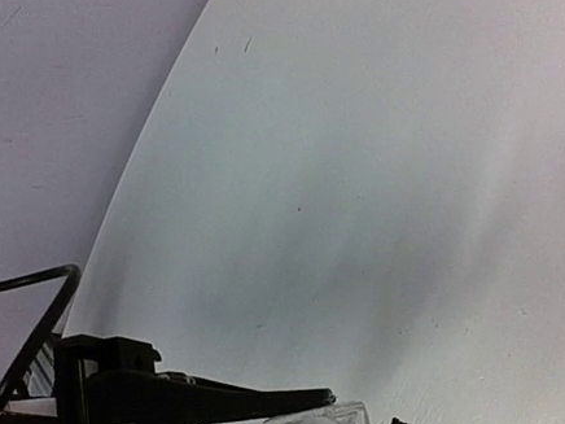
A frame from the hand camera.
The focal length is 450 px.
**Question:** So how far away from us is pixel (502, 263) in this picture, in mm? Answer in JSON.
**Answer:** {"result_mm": 304}

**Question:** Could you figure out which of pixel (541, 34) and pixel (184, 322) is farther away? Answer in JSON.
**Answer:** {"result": "pixel (184, 322)"}

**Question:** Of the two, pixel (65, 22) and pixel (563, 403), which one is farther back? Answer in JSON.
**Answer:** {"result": "pixel (65, 22)"}

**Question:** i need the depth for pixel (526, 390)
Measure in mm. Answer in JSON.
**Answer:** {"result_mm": 264}

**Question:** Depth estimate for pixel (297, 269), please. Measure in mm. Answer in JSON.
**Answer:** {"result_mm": 410}

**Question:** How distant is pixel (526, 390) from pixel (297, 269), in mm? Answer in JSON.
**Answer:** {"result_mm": 227}

